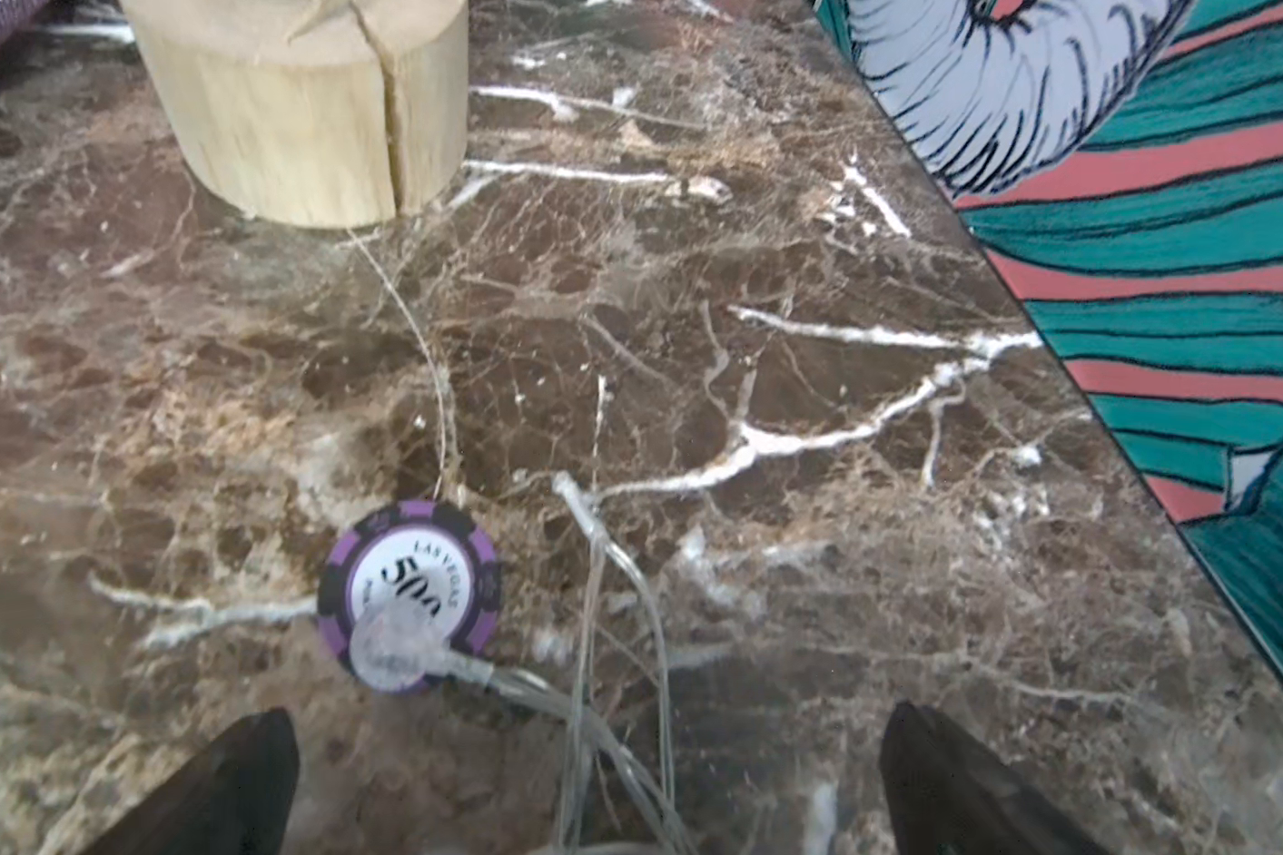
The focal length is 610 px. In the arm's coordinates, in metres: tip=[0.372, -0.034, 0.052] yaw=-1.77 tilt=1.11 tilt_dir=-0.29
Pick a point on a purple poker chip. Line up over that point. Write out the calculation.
Purple poker chip: pixel (419, 572)
Going straight down, the gripper lands at: (551, 780)
Error right in the picture ≈ -0.033 m
Error up in the picture ≈ 0.038 m
Picture right, in the arm's axes = (cos(yaw), sin(yaw)) = (cos(-1.77), sin(-1.77)) = (-0.198, -0.980)
Picture up, in the arm's axes = (-sin(yaw), cos(yaw)) = (0.980, -0.198)
Move = error right × picture right + error up × picture up = -0.033 × (-0.198, -0.980) + 0.038 × (0.980, -0.198) = (0.044, 0.025) m
Target = tip + move = (0.372, -0.034) + (0.044, 0.025) = (0.416, -0.009) m
Length of the move = √(0.044² + 0.025²) = 0.051 m
Lined up before moving (within 0.02 m)? 0.051 ≥ 0.02, so no
